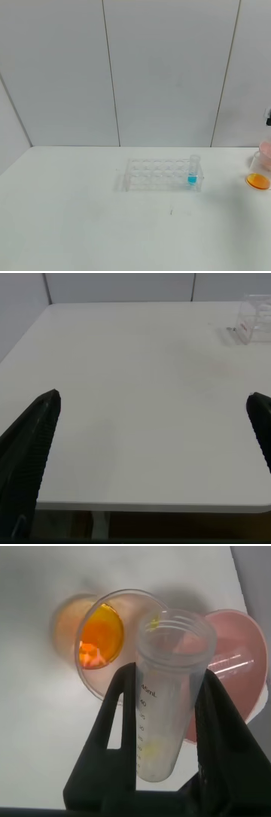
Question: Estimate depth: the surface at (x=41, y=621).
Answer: 23.5 centimetres.

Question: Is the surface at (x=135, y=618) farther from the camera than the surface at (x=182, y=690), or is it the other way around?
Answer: The surface at (x=135, y=618).

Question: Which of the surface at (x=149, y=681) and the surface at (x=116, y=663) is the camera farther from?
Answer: The surface at (x=116, y=663).

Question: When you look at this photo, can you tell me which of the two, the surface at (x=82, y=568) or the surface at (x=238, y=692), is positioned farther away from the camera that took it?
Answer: The surface at (x=238, y=692).

